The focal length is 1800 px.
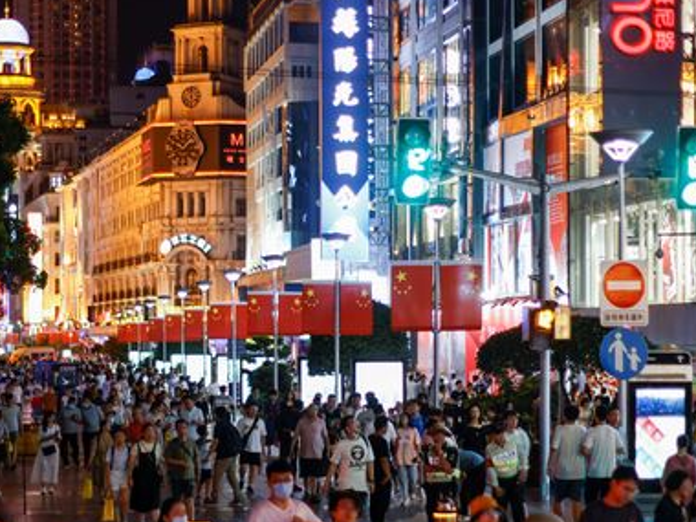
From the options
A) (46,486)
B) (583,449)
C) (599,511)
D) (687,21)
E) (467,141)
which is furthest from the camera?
(467,141)

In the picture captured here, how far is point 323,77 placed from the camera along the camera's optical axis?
7617 centimetres

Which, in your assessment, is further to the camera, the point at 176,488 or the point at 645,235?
the point at 645,235

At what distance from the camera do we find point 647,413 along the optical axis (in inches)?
1046

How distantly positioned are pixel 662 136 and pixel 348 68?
79.6 feet

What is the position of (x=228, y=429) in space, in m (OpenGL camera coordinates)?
(-1.90, -2.67, -28.43)

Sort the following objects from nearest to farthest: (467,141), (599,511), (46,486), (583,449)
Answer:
(599,511)
(583,449)
(46,486)
(467,141)

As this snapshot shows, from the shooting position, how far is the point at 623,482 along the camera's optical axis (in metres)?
12.5

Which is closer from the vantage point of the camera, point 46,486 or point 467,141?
point 46,486

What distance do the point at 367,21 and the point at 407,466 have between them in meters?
50.1

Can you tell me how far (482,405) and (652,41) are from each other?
22476 millimetres

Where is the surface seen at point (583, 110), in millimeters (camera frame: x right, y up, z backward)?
(7184, 4581, -55640)

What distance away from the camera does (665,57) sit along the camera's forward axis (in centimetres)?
5329

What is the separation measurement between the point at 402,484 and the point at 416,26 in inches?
1908

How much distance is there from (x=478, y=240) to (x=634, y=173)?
590 inches

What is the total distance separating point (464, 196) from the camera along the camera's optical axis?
226 feet

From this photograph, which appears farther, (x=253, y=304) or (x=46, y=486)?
(x=253, y=304)

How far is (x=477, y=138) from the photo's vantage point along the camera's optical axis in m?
67.1

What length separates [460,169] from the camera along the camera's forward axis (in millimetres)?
29037

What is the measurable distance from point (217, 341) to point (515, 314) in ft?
56.9

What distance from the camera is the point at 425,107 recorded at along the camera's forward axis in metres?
73.2

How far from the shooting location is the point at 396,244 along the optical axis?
7865cm

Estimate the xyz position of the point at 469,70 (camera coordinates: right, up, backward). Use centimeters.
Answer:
(451, 707, -6753)
